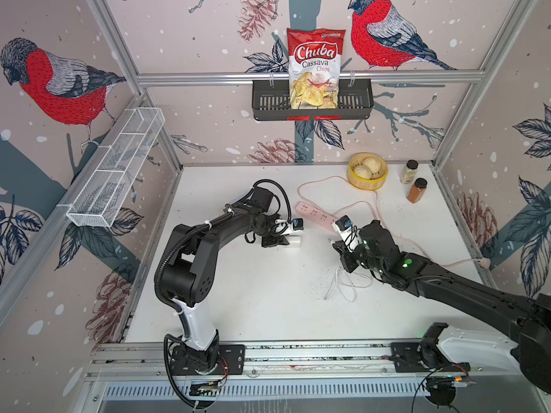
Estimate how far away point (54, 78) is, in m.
0.656
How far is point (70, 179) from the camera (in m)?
0.697
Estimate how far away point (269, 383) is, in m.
0.717
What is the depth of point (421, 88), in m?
1.027
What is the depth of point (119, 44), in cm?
84.0
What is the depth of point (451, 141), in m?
1.164
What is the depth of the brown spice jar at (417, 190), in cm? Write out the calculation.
Physical size ≈ 11.0 cm
Endpoints: (410, 203), (424, 178)
Apparent size = √((424 - 410)² + (203 - 178)²) = 29 px
Focal length ≈ 270 px
Depth = focal length · physical size / apparent size = 270 · 11.0 / 29 = 102.4 cm
